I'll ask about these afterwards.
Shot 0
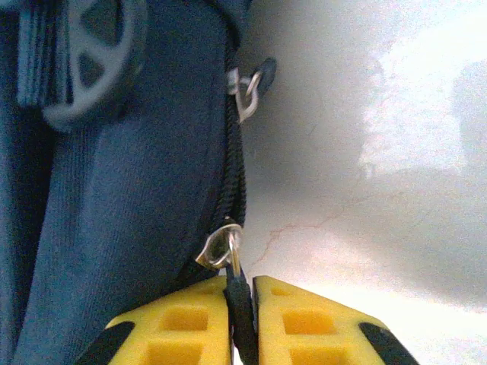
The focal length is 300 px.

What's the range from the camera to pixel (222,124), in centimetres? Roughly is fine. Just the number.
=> 8
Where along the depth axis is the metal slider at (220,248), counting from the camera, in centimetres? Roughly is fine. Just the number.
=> 8
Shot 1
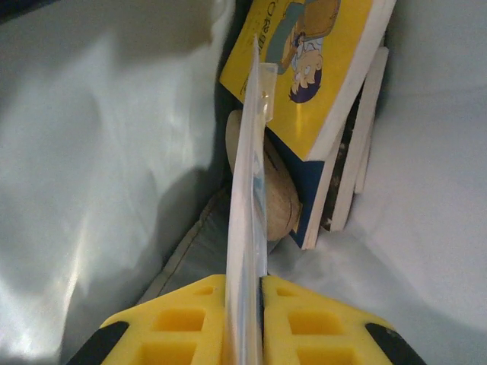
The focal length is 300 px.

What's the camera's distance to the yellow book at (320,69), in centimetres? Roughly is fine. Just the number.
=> 19
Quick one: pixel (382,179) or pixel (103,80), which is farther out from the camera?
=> pixel (382,179)
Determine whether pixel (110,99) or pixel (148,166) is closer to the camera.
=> pixel (110,99)
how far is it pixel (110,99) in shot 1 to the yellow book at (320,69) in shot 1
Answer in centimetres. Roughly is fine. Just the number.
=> 13
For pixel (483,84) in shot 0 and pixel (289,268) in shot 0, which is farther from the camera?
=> pixel (289,268) in shot 0
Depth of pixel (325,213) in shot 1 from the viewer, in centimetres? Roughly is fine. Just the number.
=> 22
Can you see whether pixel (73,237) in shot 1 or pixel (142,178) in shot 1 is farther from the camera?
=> pixel (142,178) in shot 1
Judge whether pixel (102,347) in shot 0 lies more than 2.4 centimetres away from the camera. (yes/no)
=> Yes
